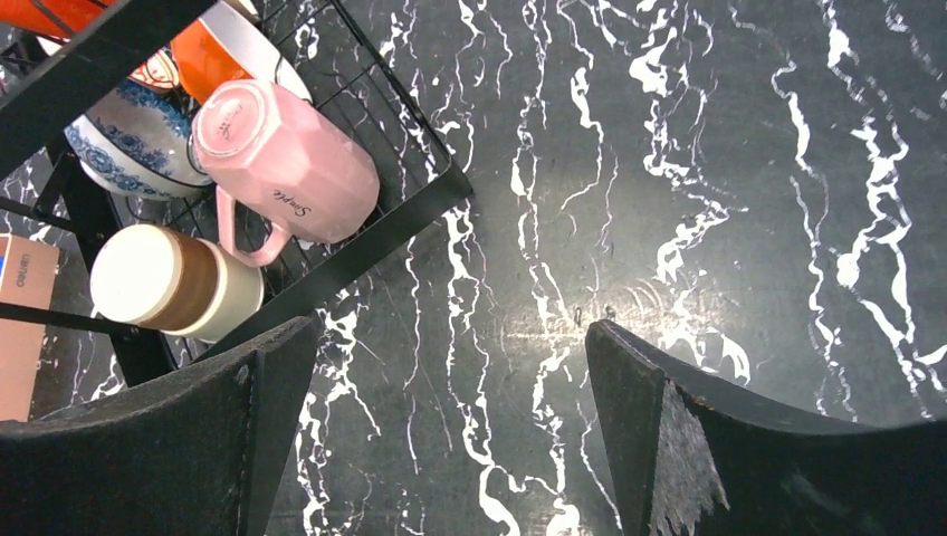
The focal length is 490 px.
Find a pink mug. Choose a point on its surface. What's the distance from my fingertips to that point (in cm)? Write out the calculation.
Where the fingertips would meet: at (448, 330), depth ≈ 14.9 cm
Pink mug: at (287, 166), depth ≈ 28.6 cm
Ahead = object depth - fingertip depth = 28.6 - 14.9 = 13.7 cm
Right of the fingertips ≈ -10.3 cm
Down from the fingertips ≈ -8.0 cm
Total distance = √(ahead² + right² + down²) = √(13.7² + (-10.3)² + (-8.0)²) = 18.9 cm
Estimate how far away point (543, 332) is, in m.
0.341
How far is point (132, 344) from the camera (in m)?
0.361
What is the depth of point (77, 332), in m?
0.448
